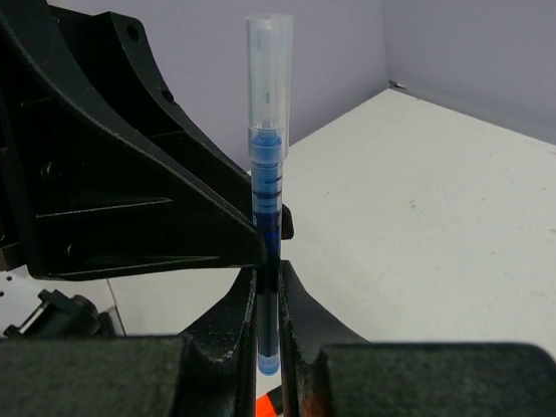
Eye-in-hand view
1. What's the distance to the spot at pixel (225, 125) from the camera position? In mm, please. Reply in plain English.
In this image, the depth of the spot at pixel (225, 125) is roughly 771 millimeters.
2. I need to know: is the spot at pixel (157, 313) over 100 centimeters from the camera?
no
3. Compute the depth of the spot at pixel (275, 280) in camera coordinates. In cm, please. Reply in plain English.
The estimated depth of the spot at pixel (275, 280) from the camera is 13.9 centimeters.
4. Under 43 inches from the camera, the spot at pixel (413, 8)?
yes
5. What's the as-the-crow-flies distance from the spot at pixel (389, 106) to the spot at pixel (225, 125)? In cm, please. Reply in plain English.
Between the spot at pixel (389, 106) and the spot at pixel (225, 125), the distance is 34.9 centimeters.
